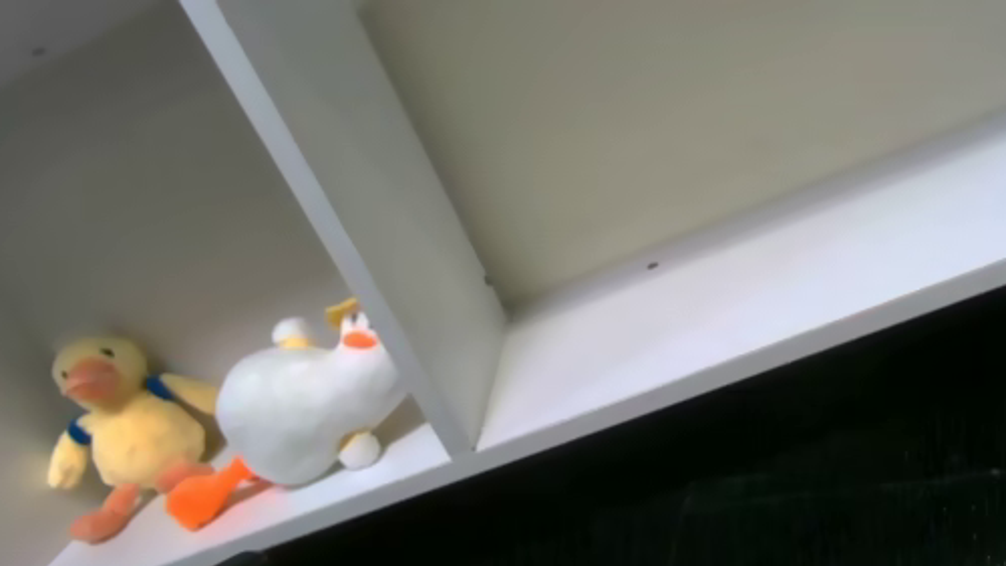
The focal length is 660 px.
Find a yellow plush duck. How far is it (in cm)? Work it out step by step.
Pixel: (143, 436)
Endpoints: (129, 518), (136, 345)
Size in the image = √((136 - 129)² + (518 - 345)²) = 173 px
Physical size ≈ 11.6 cm
Distance = focal length · physical size / size in the image = 660 · 11.6 / 173 = 44.3 cm
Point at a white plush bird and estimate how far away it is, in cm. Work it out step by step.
Pixel: (308, 395)
Endpoints: (252, 355), (298, 484)
Size in the image = √((298 - 252)² + (484 - 355)²) = 137 px
Physical size ≈ 7.4 cm
Distance = focal length · physical size / size in the image = 660 · 7.4 / 137 = 35.6 cm
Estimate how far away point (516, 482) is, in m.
0.450
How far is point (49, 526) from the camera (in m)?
0.427
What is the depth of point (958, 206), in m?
0.355
